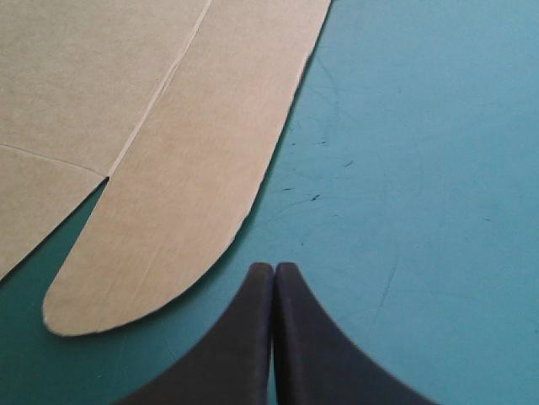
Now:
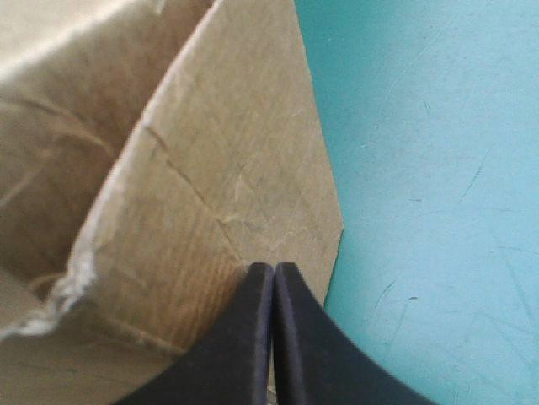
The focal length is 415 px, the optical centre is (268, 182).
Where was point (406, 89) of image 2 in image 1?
out of view
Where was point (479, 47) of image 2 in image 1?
out of view
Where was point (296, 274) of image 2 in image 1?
on the gripper
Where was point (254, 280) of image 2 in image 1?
on the gripper
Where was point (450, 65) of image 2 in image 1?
out of view
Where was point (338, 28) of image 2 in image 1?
out of view
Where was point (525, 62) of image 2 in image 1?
out of view
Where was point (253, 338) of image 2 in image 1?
on the gripper
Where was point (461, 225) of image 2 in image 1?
[285, 40]
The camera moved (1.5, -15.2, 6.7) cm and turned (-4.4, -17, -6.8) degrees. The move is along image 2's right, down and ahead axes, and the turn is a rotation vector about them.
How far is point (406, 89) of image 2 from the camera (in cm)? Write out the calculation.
Same point in image 1: out of view, so can't triangulate
Depth ≈ 27.8 cm
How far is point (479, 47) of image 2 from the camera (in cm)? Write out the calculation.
Same point in image 1: out of view, so can't triangulate
Depth ≈ 27.6 cm
